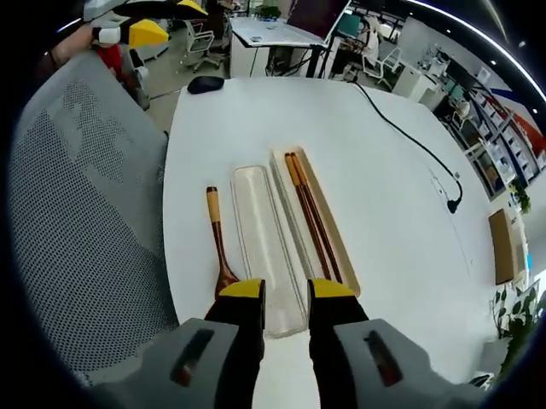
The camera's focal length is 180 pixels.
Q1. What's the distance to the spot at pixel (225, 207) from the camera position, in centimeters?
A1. The spot at pixel (225, 207) is at a depth of 23.9 cm.

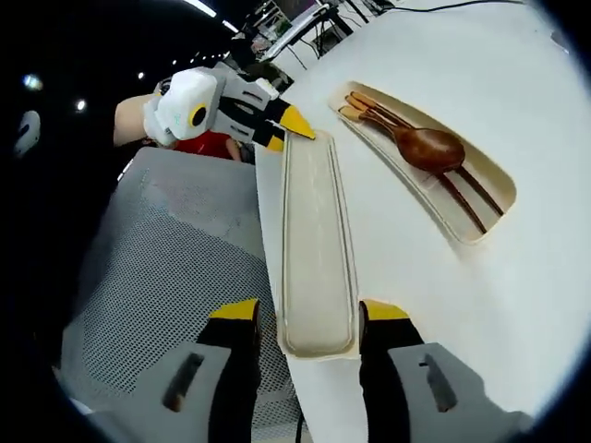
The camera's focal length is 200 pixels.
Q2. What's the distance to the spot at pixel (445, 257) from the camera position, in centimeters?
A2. The spot at pixel (445, 257) is at a depth of 10.0 cm.

